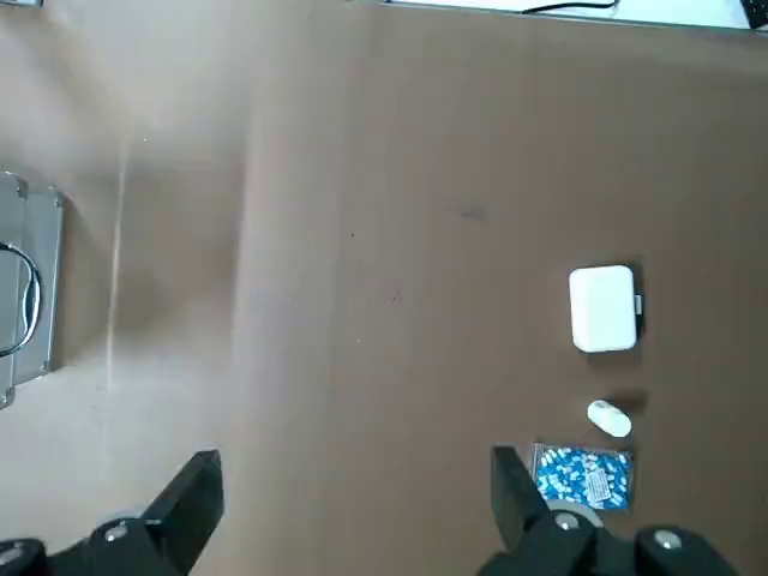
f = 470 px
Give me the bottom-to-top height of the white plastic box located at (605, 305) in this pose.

0.03 metres.

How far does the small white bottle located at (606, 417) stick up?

0.06 metres.

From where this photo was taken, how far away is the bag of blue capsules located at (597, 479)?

0.62 metres.

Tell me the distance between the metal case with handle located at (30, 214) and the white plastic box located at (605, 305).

0.71 metres.

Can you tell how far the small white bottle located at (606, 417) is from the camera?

0.59 metres.

